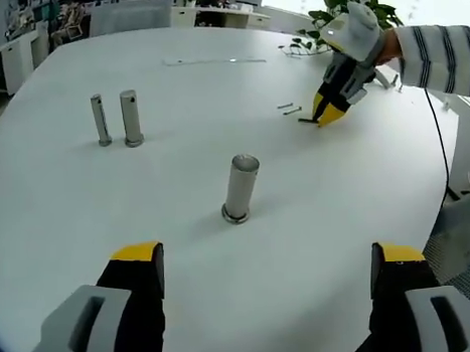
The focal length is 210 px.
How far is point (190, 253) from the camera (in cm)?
14.9
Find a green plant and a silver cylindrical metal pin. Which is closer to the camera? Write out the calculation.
Green plant: pixel (335, 2), depth ≈ 67.4 cm
Silver cylindrical metal pin: pixel (244, 171), depth ≈ 14.4 cm
Compare the depths: 14.4 < 67.4
Answer: silver cylindrical metal pin
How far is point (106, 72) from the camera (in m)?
0.360
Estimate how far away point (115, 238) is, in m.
0.136
